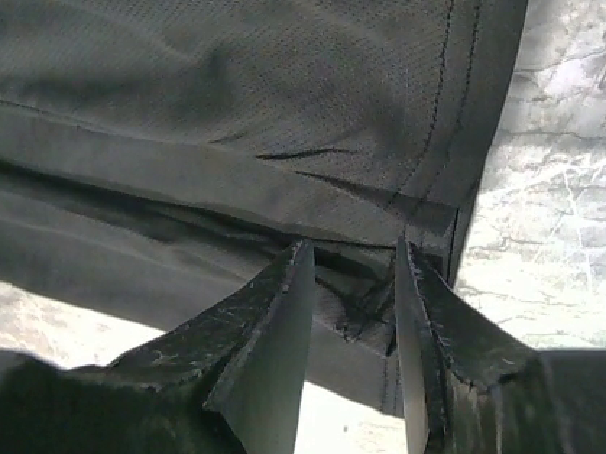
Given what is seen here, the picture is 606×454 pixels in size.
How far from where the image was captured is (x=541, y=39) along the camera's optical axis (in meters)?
0.14

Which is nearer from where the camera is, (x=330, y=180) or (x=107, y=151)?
(x=330, y=180)

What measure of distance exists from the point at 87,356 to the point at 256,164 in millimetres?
243

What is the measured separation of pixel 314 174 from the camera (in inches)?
7.96

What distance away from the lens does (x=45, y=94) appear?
22.6cm

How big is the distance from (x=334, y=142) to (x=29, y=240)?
20.4 cm

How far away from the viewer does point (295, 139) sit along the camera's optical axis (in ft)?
0.63

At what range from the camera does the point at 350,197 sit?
202mm

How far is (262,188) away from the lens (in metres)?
0.22

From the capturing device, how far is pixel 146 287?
0.986 feet

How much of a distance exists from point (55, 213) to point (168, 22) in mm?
135

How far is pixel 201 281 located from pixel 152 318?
2.54 inches

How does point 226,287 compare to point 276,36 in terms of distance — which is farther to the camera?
point 226,287

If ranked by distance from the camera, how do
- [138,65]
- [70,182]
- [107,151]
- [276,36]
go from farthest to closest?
1. [70,182]
2. [107,151]
3. [138,65]
4. [276,36]

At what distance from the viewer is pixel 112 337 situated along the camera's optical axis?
36.0cm

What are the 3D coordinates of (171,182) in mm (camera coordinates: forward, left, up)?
(241, 53, 19)

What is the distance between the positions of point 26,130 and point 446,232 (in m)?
0.18

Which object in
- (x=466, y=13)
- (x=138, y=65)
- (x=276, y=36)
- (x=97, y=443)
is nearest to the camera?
(x=97, y=443)

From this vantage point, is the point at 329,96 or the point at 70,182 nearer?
the point at 329,96

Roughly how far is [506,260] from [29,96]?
0.19 m

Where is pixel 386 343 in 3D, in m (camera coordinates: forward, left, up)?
(0.214, -0.032, -0.043)

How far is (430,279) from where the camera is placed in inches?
4.46

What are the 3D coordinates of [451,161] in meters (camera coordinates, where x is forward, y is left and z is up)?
(0.174, -0.047, 0.021)
